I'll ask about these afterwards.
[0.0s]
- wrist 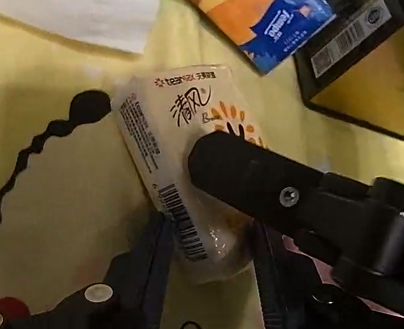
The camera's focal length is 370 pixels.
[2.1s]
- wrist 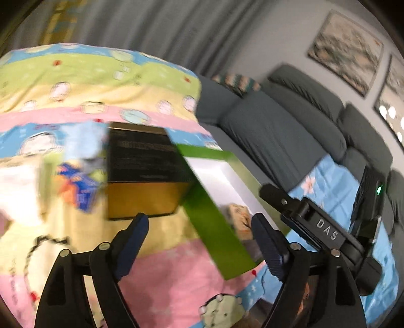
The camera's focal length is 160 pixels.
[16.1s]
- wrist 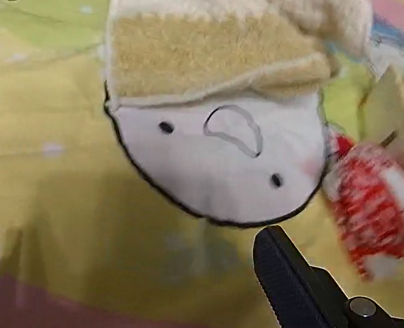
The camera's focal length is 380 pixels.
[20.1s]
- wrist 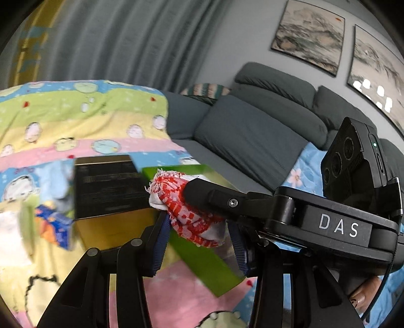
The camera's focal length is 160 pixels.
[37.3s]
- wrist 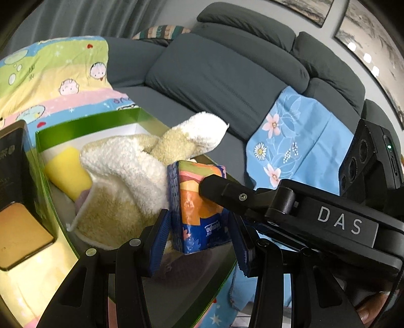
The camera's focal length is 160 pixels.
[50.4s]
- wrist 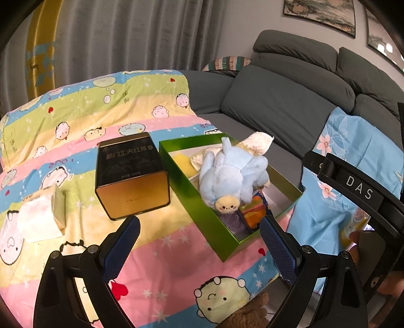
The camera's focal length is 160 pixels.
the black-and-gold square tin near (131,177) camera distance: 218mm
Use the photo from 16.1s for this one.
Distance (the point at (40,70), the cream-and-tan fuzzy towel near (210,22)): 93mm
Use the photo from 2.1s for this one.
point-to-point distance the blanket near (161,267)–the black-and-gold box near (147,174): 136mm
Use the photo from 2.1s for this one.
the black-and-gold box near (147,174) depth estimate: 190mm
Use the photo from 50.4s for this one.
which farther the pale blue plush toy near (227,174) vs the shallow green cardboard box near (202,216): the shallow green cardboard box
